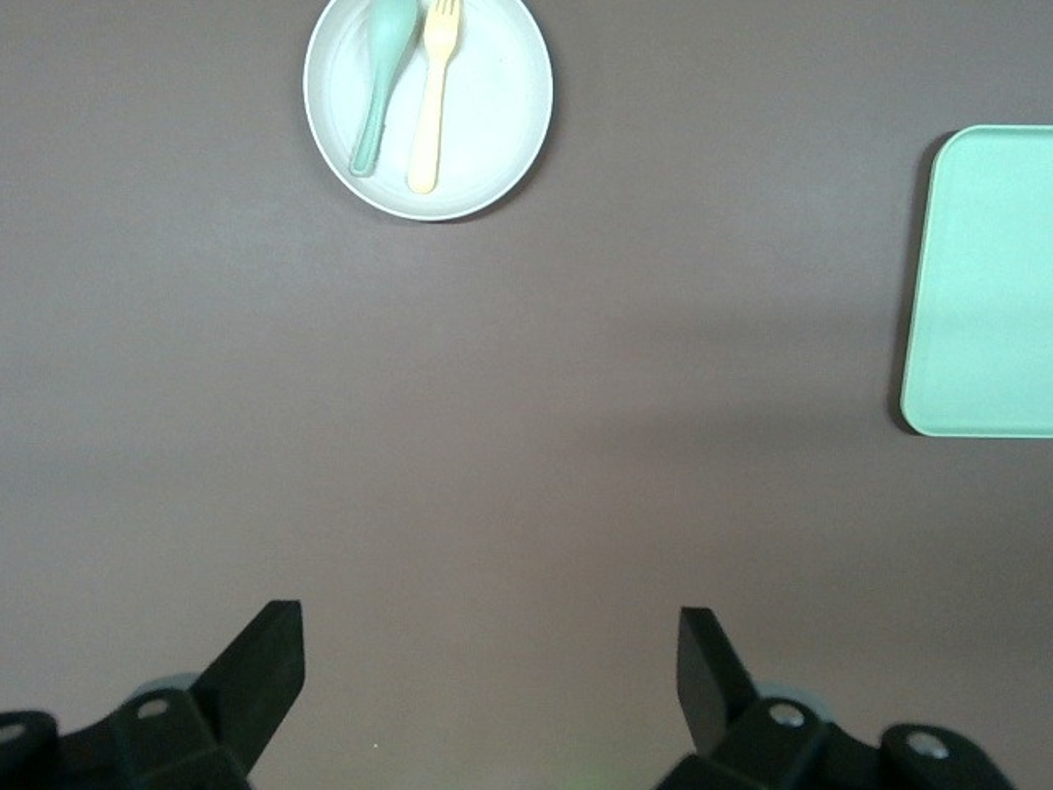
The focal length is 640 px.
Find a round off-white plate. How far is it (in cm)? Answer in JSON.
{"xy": [499, 78], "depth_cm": 52.2}
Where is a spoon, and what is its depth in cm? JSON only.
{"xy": [385, 45], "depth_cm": 50.0}
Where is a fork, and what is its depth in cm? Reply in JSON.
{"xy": [422, 155], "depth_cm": 53.1}
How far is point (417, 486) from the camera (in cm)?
59.2
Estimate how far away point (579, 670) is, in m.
0.629
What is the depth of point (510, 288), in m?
0.558
